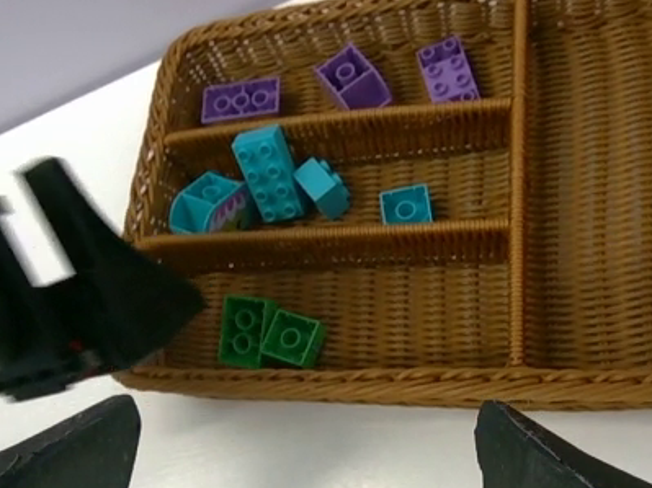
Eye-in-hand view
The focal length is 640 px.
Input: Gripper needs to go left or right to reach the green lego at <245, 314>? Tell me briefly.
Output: That's left.
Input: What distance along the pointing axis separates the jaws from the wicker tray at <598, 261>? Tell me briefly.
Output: 210 mm ahead.
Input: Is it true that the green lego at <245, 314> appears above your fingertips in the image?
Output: Yes.
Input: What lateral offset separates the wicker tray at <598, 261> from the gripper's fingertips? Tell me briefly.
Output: 173 mm right to line up with the wicker tray at <598, 261>.
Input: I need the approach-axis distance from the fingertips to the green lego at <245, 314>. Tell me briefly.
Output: 209 mm forward.
